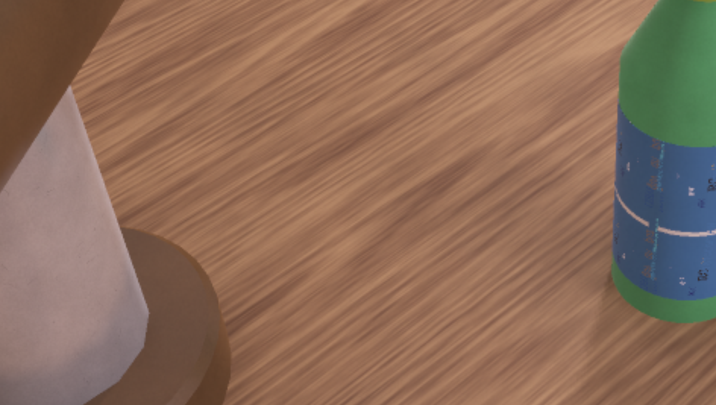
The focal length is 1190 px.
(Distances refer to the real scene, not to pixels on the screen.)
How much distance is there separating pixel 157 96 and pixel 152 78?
0.060 feet

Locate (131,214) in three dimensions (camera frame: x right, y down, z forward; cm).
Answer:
(-11.5, 0.6, 60.6)

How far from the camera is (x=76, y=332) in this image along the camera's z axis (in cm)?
45.5

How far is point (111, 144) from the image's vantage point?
64.8 cm

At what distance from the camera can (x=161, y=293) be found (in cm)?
51.6

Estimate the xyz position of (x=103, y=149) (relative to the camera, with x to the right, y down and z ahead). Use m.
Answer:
(-0.137, -0.029, 0.646)

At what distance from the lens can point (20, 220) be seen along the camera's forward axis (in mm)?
411

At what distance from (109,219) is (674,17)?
8.91 inches

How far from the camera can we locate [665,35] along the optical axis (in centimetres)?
43.3

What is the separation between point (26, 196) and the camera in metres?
0.41

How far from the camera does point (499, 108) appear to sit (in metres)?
0.63

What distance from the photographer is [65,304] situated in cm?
44.4

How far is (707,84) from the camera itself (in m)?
0.43

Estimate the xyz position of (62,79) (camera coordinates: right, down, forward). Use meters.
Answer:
(-0.097, -0.041, 0.392)
